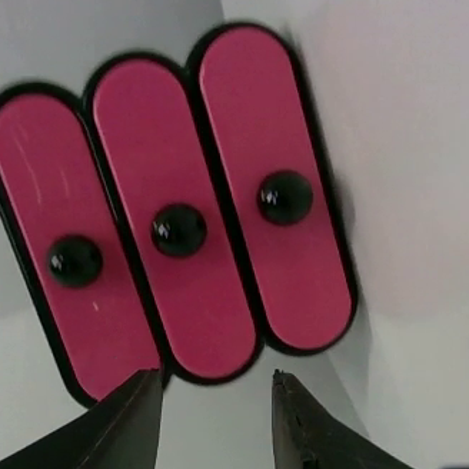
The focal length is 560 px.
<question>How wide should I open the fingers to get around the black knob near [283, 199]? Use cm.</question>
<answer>2.9 cm.</answer>
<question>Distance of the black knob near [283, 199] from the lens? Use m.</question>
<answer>0.291 m.</answer>
